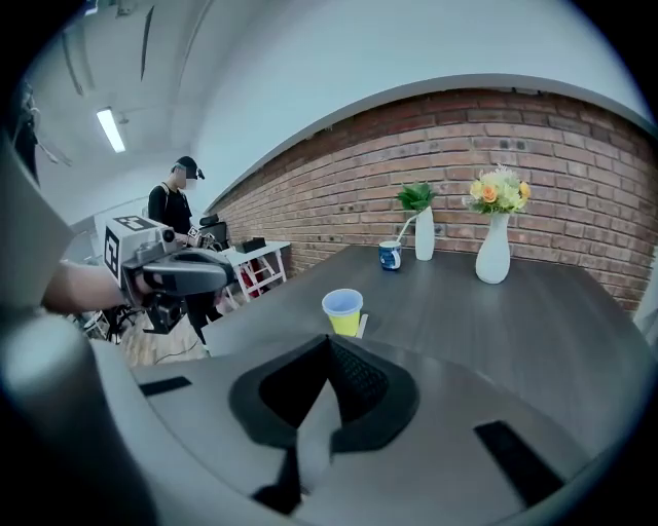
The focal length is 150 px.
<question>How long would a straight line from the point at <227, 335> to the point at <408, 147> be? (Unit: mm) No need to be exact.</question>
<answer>941 millimetres</answer>
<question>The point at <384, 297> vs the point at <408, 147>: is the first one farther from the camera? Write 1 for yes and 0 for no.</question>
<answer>0</answer>
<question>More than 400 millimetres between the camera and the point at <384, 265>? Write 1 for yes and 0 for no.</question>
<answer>1</answer>
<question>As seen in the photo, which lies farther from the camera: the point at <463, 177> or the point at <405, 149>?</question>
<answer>The point at <405, 149></answer>
